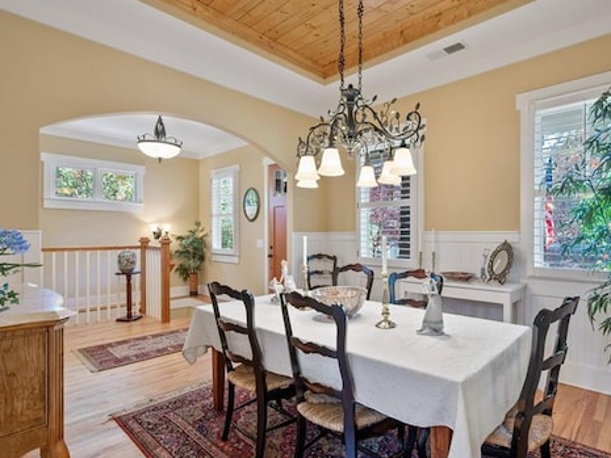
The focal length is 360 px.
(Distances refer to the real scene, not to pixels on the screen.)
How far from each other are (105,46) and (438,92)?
121 inches

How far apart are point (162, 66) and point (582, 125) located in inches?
145

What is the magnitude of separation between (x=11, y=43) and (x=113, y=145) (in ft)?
13.2

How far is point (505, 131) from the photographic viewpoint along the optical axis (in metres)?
3.21

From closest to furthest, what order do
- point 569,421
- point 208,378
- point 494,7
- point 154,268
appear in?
point 569,421
point 494,7
point 208,378
point 154,268

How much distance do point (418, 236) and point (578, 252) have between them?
1.53 meters

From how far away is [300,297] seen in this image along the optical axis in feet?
5.42

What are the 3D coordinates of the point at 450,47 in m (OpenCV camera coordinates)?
(1.31, -1.62, 3.17)

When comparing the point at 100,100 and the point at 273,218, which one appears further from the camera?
the point at 273,218

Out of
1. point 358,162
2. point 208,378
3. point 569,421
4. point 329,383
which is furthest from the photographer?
point 358,162

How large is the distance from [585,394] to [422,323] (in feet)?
6.25

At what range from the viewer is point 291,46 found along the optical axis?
12.0ft

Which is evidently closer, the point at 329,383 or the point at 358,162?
the point at 329,383

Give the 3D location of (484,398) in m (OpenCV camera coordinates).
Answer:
(0.71, 0.67, 1.35)

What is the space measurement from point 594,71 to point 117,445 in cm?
435

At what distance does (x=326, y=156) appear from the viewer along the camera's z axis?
219 centimetres

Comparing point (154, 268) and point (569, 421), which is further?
point (154, 268)

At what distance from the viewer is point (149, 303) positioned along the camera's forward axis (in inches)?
226

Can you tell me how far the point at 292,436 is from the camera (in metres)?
2.33

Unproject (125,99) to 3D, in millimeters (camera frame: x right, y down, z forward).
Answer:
(-1510, -1103, 3304)

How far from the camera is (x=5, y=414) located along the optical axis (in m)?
1.41

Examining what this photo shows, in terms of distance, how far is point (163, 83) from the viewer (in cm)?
352

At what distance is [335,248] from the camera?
4945mm
